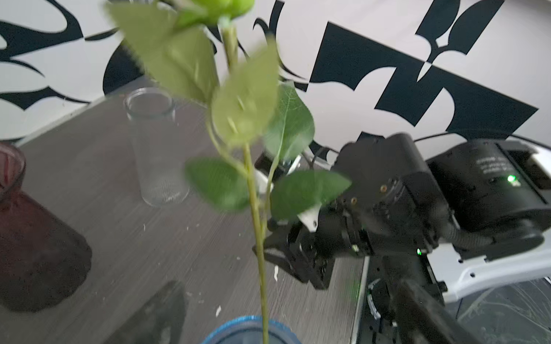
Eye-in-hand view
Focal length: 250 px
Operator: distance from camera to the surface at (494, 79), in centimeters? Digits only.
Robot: 43.1
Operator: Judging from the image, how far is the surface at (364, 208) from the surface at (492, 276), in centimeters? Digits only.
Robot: 26.7
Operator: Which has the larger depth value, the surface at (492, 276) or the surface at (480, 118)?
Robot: surface at (480, 118)
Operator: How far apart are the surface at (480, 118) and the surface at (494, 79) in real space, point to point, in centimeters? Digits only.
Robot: 7.7
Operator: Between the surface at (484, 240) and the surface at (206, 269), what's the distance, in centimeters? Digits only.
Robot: 39.2
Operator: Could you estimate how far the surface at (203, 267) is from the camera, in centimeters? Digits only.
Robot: 44.0
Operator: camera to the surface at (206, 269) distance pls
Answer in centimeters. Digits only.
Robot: 43.8
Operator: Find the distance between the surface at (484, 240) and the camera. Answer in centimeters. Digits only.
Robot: 17.9
